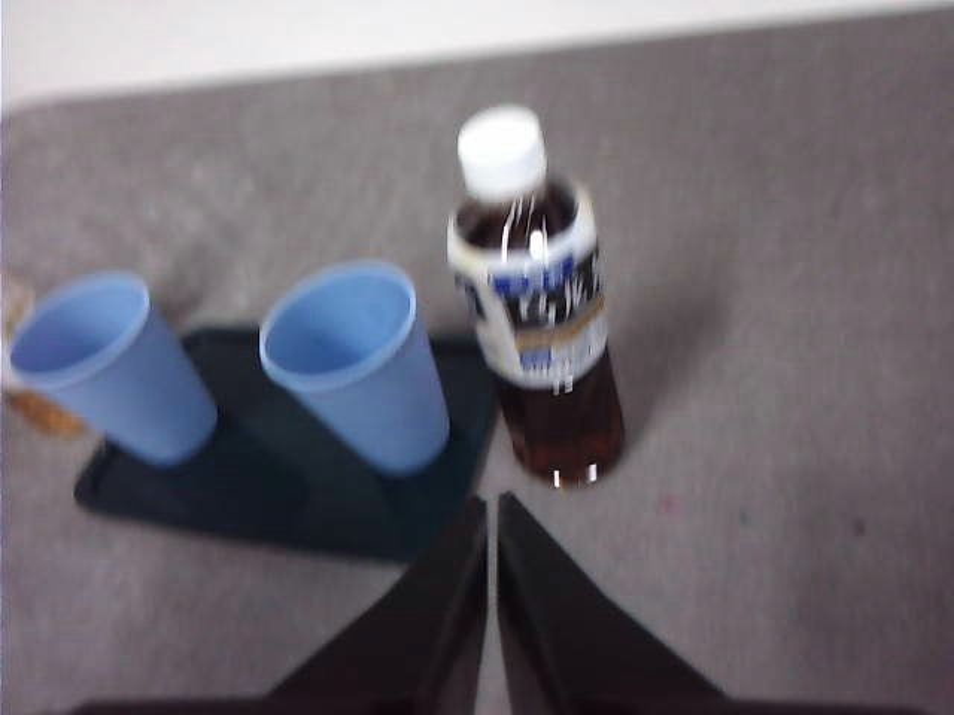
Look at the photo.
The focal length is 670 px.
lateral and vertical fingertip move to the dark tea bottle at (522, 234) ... Right 1.2 cm and up 2.4 cm.
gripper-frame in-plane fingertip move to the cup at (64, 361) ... Left 25.3 cm and down 7.7 cm.
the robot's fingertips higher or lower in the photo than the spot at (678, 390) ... Lower.
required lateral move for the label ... Right.
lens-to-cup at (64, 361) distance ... 40.3 cm.
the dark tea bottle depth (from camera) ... 25.0 cm.
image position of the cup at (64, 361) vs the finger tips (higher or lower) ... Higher.
